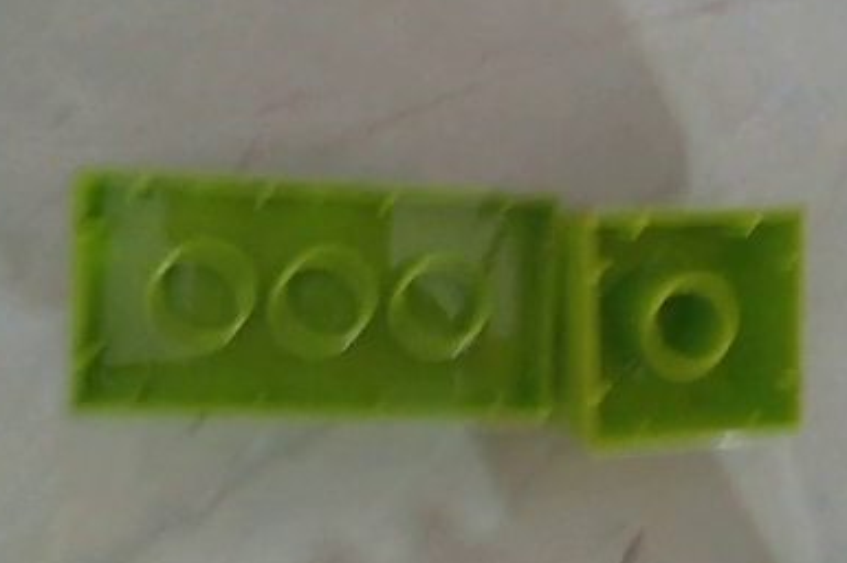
Were the wrist camera rolled upside down about its lens axis, would the square green brick at (680, 317) show up to the right or left of the long lime green brick at (227, 295)? -> left
When the long lime green brick at (227, 295) is pulled away from the square green brick at (680, 317), which side of the long lime green brick at (227, 295) goes last, right or left? -> right
